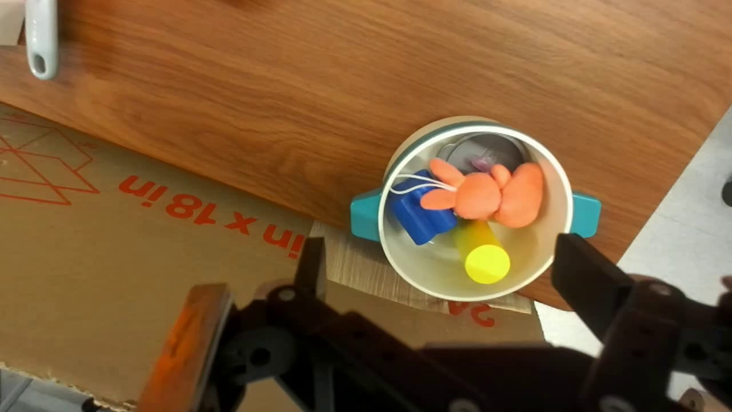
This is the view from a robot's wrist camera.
Estimate the distance between the camera and the yellow cylinder. Answer in a sentence. Answer: I'd estimate 0.278 meters.
I need the width of the yellow cylinder. Answer in a sentence. Answer: I'd say 0.028 meters.
Longest visible extent of the yellow cylinder? Answer in a sentence. Answer: That's around 0.047 meters.
If I'm looking through this camera, how far away is the blue block? Answer in a sentence. Answer: I'd estimate 0.298 meters.
What distance separates the yellow cylinder at x=487, y=265 from the plush toy at x=480, y=197? Answer in a sentence. Answer: I get 0.046 meters.
